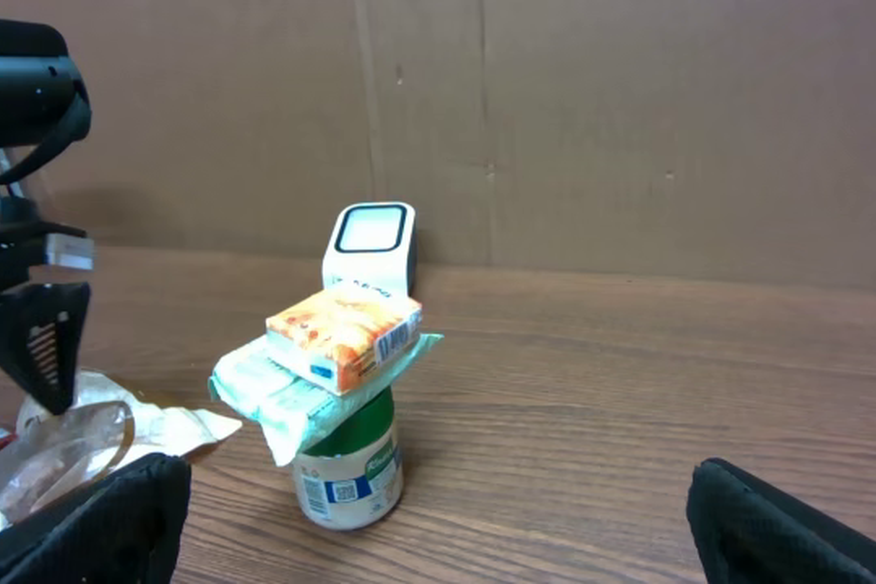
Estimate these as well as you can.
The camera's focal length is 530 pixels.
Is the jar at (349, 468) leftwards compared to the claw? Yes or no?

Yes.

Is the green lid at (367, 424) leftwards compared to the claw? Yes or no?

Yes.

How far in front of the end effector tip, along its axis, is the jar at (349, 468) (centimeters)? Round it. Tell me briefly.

15 centimeters along the approach axis.

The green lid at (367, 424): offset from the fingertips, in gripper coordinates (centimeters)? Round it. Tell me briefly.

Move 4 centimeters left, 12 centimeters down and 16 centimeters forward.

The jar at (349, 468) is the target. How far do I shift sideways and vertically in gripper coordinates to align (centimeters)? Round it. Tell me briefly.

Shift 5 centimeters left and 14 centimeters down.

